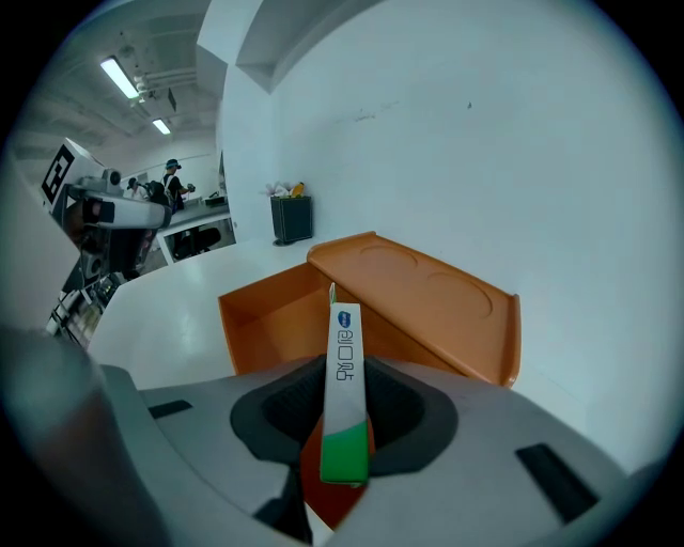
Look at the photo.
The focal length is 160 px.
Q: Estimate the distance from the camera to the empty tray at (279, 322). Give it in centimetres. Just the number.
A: 20
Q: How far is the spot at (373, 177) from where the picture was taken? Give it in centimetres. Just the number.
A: 26
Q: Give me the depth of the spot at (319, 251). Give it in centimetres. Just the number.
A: 22
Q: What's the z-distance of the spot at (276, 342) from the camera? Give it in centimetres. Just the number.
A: 18
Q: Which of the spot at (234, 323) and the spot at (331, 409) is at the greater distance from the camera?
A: spot at (234, 323)
